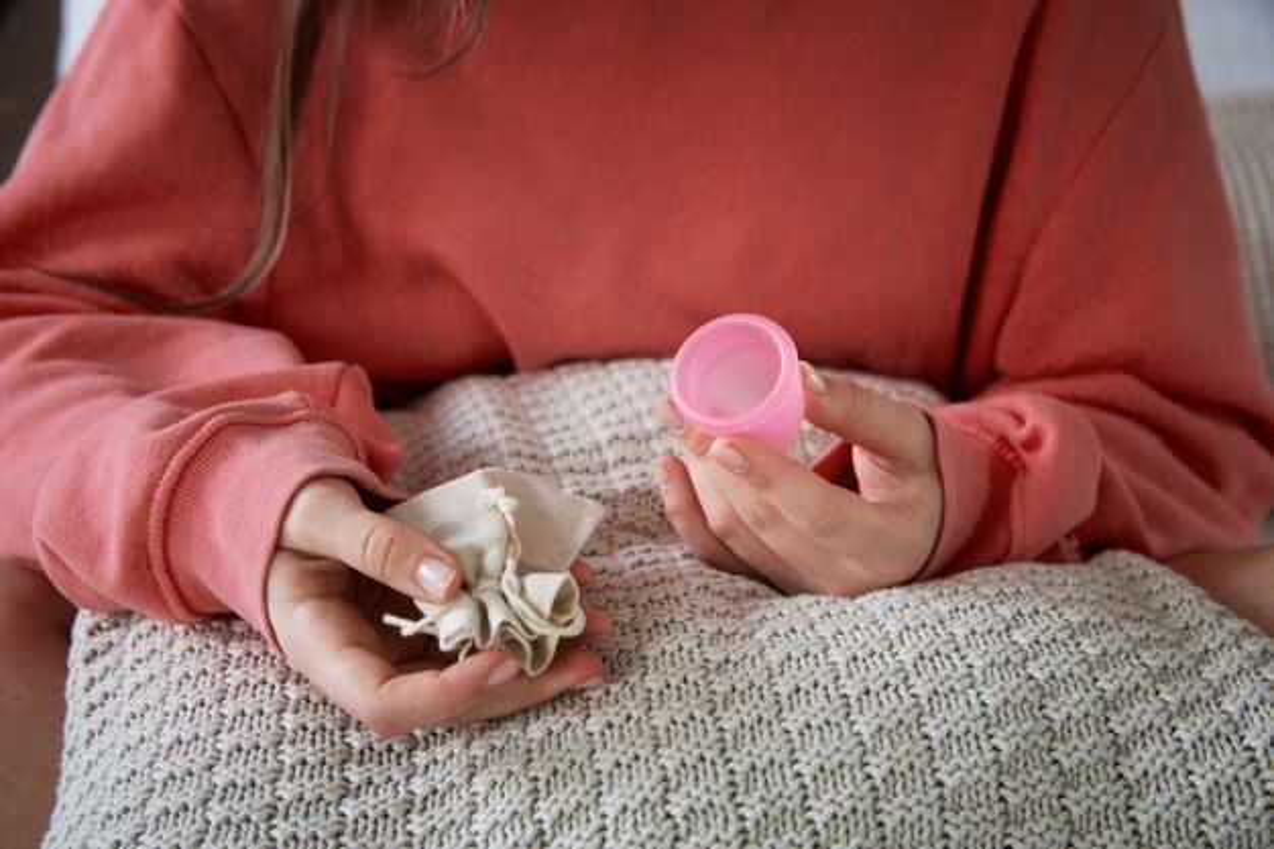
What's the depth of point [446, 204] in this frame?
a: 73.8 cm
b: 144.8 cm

a

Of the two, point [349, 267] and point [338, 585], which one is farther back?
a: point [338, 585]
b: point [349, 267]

b

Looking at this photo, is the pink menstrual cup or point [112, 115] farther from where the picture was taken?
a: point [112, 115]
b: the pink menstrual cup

a

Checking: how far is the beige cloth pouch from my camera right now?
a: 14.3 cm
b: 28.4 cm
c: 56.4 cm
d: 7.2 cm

c

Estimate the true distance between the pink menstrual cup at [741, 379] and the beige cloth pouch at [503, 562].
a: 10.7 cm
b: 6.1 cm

a

